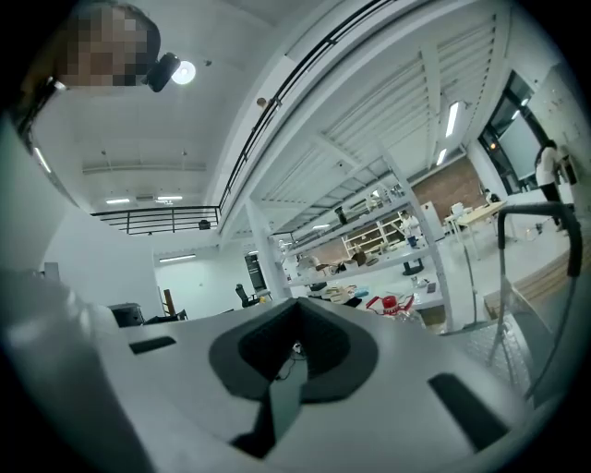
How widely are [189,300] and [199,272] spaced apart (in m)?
1.05

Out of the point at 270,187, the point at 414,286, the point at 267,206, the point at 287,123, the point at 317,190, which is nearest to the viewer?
the point at 414,286

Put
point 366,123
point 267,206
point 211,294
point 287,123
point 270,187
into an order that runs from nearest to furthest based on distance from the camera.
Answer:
point 287,123 < point 366,123 < point 270,187 < point 267,206 < point 211,294

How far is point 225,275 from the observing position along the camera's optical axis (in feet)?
16.36

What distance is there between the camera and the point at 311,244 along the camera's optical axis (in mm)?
1568

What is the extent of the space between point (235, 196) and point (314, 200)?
6.354 feet

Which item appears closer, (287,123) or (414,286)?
(414,286)

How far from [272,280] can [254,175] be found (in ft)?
5.68

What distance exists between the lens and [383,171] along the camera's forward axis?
1355 millimetres

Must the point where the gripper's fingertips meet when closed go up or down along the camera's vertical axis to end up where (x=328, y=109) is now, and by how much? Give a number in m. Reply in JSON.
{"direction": "up", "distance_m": 1.401}

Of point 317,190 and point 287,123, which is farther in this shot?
point 317,190

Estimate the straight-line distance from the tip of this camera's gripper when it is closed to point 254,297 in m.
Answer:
5.28

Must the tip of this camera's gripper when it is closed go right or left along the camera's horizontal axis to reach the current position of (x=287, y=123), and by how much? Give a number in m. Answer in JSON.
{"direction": "left", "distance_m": 0.117}

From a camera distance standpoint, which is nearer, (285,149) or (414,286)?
(414,286)

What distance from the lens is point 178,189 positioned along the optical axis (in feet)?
18.30

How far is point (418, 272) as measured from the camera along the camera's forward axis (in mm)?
2548

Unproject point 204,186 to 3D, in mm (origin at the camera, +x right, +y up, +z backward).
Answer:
(-4741, 2364, -6154)

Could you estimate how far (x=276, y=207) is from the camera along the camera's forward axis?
3407 mm

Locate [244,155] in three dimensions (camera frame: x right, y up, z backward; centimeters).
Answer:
(-120.2, 173.6, -280.6)

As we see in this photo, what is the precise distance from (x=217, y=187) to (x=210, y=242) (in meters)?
2.57

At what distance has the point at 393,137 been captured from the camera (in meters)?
2.15

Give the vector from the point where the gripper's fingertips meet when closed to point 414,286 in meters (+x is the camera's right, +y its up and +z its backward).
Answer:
(1.184, -0.497, -1.005)

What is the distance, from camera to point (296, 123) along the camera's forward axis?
1385 millimetres

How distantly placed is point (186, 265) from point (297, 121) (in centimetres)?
557.4

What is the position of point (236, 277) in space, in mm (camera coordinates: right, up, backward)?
(-2445, -1823, -5215)

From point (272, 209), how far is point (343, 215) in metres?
2.40

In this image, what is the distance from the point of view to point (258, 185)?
2180mm
